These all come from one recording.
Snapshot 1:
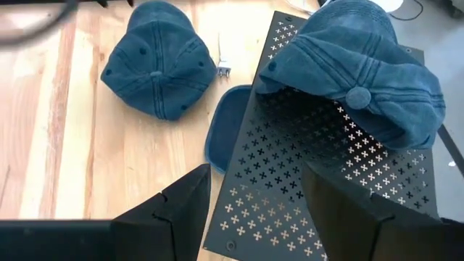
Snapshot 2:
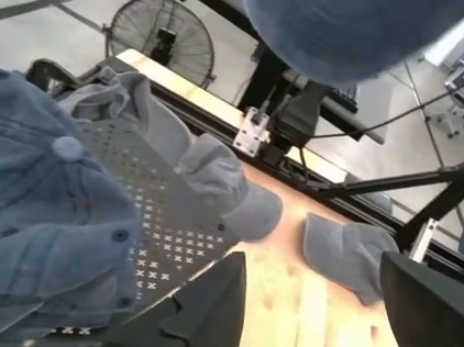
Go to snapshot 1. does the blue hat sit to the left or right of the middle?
right
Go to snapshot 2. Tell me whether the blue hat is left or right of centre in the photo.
left
